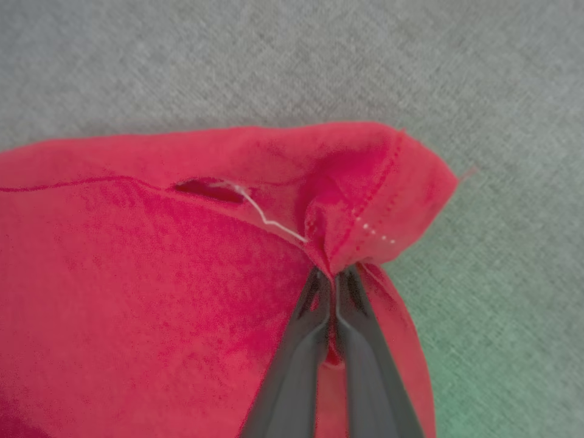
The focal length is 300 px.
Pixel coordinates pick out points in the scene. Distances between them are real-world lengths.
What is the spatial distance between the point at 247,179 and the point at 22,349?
0.110 metres

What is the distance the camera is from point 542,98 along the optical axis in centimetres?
10.3

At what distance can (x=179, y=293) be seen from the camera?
11.6 centimetres

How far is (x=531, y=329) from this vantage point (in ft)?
0.349

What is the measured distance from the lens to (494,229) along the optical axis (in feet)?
0.346

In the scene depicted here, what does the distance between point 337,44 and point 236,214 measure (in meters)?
0.072

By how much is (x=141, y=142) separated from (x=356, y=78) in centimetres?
8.0

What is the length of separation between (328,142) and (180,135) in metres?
0.053

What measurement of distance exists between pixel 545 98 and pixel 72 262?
0.621 feet

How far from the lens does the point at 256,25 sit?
10.9 cm

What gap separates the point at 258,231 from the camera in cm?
11.1

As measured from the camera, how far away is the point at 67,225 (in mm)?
118

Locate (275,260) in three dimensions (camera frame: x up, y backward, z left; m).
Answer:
(-0.015, -0.111, 0.006)

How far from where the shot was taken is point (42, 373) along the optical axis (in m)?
0.121

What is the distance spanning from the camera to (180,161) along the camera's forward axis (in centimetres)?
10.8

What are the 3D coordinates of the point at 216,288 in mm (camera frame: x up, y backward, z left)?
(-26, -114, 27)

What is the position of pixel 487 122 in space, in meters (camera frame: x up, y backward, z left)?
(0.036, -0.104, -0.073)

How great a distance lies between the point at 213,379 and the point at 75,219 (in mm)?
78
